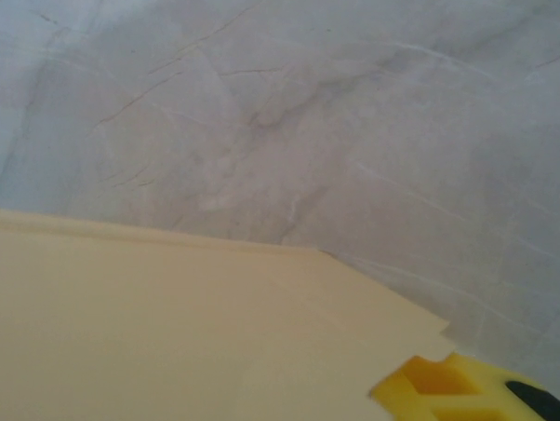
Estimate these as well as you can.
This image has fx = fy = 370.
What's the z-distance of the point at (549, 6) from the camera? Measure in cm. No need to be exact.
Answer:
8 cm
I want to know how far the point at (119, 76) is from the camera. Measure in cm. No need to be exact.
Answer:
16 cm
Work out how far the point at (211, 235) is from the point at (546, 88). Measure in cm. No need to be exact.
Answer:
11 cm
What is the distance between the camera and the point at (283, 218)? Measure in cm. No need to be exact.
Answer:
12 cm
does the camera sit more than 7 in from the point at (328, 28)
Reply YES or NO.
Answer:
NO
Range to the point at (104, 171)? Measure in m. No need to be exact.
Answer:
0.17 m
